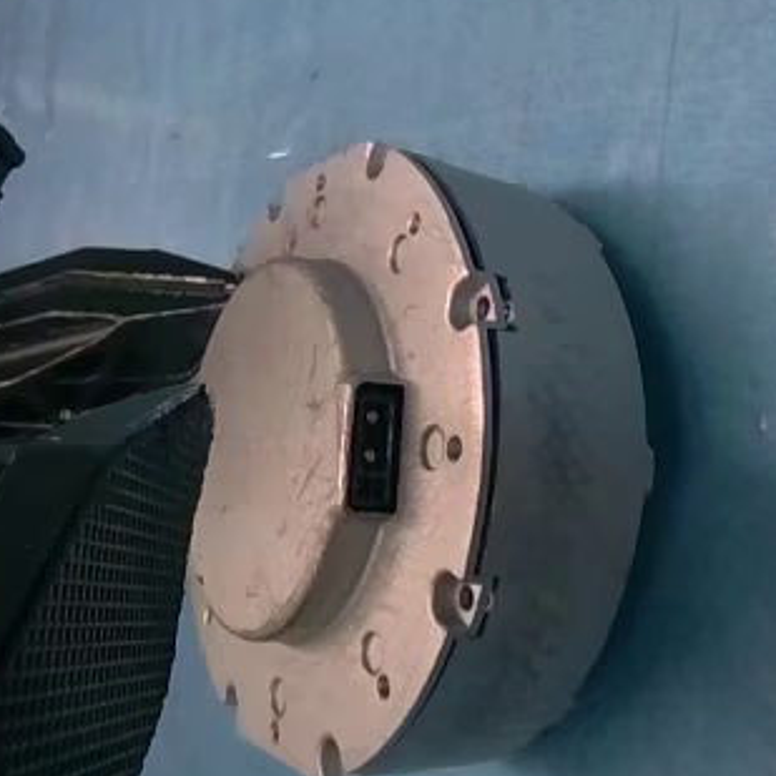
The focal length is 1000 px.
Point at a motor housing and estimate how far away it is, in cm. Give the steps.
Position in the image: (561, 455)
Endpoints: (401, 773), (446, 167)
Size in the image = sqrt((446 - 401)**2 + (773 - 167)**2) = 608 px
True size ~ 8.4 cm
Depth = focal length * true size / size in the image = 1000 * 8.4 / 608 = 13.8 cm
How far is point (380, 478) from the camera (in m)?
0.13
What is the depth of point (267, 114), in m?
0.28
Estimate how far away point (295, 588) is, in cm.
13.7
